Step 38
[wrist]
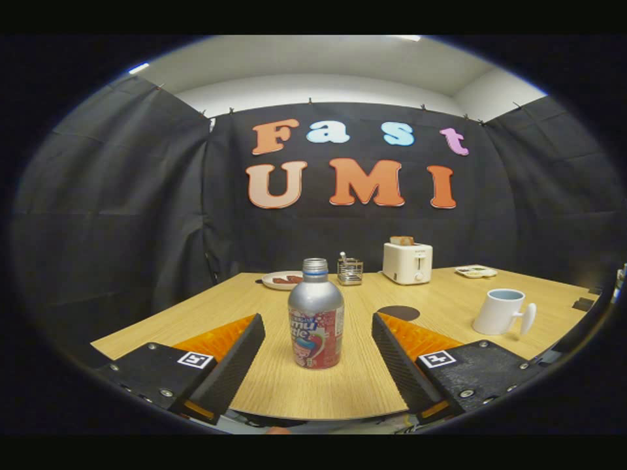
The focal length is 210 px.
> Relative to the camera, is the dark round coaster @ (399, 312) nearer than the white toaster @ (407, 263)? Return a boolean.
True
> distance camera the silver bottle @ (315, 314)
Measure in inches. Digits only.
9
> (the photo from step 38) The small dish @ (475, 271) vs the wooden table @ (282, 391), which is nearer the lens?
wooden table
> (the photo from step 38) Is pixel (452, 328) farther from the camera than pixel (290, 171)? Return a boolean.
False
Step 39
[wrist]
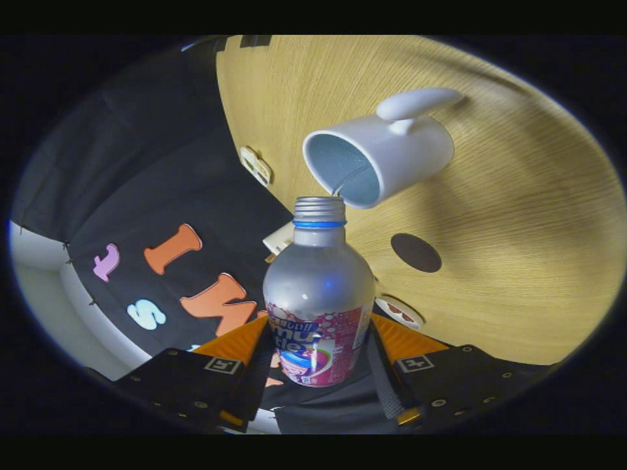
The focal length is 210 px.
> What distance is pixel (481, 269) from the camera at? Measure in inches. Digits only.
8
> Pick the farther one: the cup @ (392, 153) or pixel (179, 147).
pixel (179, 147)
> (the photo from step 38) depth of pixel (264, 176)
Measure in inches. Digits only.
38
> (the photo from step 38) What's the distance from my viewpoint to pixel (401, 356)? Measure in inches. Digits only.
3
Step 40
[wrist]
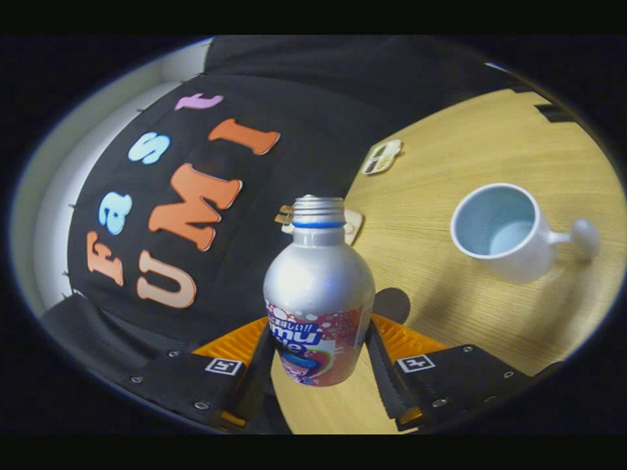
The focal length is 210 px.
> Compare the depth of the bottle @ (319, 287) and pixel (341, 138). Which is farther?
pixel (341, 138)
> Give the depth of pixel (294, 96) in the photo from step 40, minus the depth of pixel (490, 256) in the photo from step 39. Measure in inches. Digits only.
21
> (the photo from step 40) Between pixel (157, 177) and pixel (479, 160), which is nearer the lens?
pixel (479, 160)
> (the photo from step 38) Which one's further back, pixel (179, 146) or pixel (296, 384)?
pixel (179, 146)
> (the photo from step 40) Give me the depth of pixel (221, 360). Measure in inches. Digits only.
3
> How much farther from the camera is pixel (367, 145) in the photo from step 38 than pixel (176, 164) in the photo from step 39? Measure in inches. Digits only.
8
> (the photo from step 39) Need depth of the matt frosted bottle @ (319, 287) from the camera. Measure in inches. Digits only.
4
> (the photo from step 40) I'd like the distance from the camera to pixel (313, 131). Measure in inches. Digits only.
29
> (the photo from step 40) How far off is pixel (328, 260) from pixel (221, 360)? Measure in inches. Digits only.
3
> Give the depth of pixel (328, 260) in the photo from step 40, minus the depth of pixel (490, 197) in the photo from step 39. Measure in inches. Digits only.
-2
